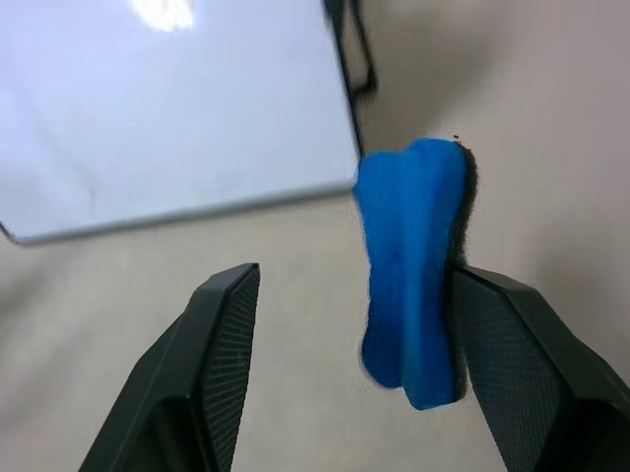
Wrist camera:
Seen from the camera, which is farther off, the eraser seen at (409,270) or the spot at pixel (206,70)? Answer: the spot at pixel (206,70)
Which object lies further away from the lens, the spot at pixel (198,324) or the spot at pixel (16,251)? Answer: the spot at pixel (16,251)
What's the depth of the spot at pixel (337,90) in this frame? Answer: 0.204m
Has the spot at pixel (123,130) got more than 0.1m of space between it and the camera? (Y/N) Answer: Y
Report the depth value at the spot at pixel (218,442). Answer: 0.065m
How much distance separates the camera from the spot at pixel (400,365)? Answer: 0.099m
Distance, the spot at pixel (206,70) to the eraser seen at (409,270)? Answer: 0.171m
